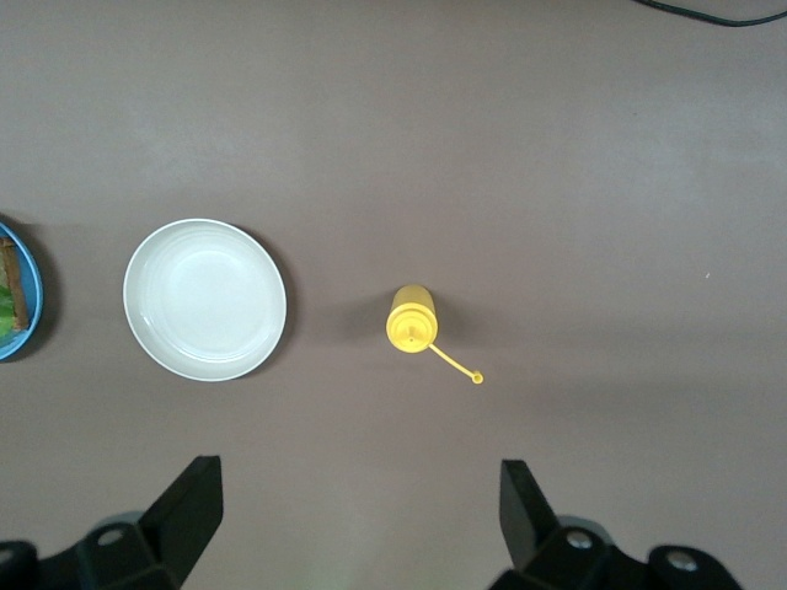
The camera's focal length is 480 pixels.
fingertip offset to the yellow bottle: 1.1 inches to the right, then 0.0 inches up, then 10.9 inches forward
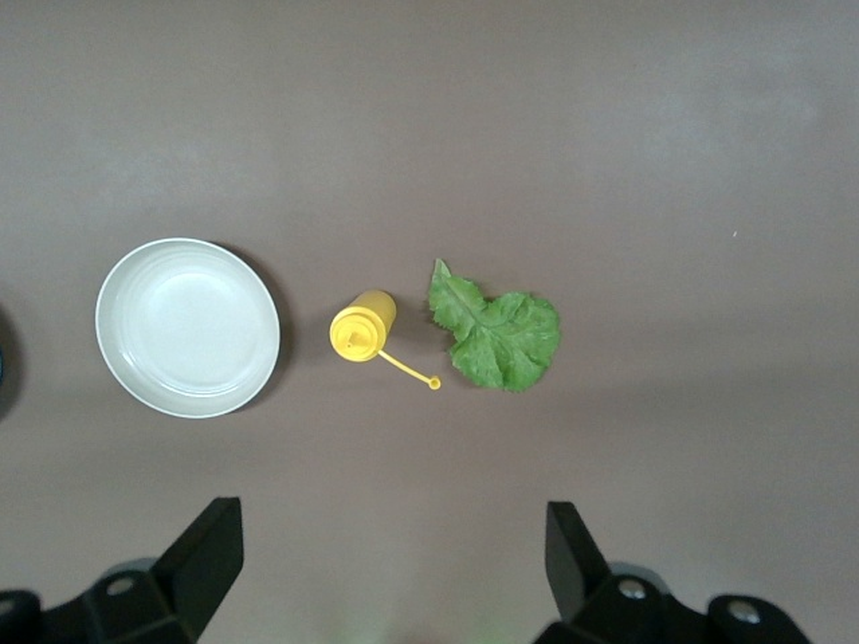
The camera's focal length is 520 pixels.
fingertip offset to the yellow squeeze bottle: 1.7 inches to the left, then 1.1 inches up, then 10.5 inches forward
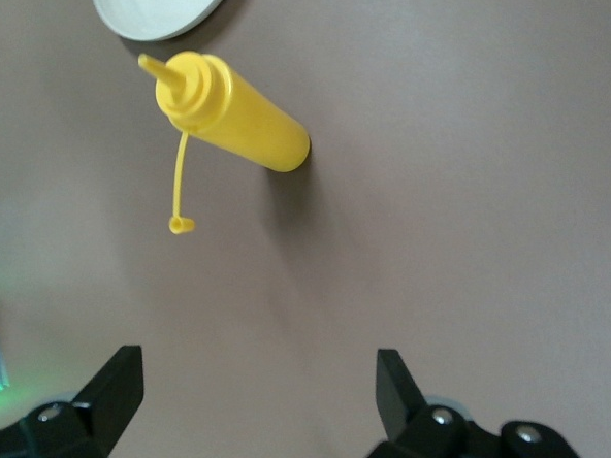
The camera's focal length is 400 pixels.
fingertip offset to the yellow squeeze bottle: 1.3 inches to the left, then 4.5 inches up, then 2.6 inches forward
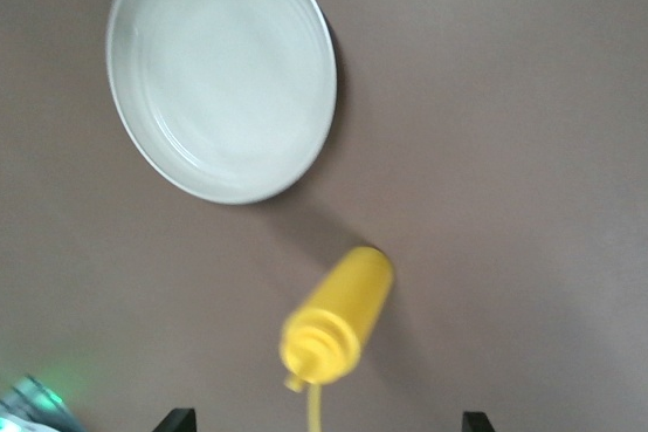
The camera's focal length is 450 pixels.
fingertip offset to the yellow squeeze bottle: 0.4 inches to the left, then 0.0 inches up, then 4.5 inches forward
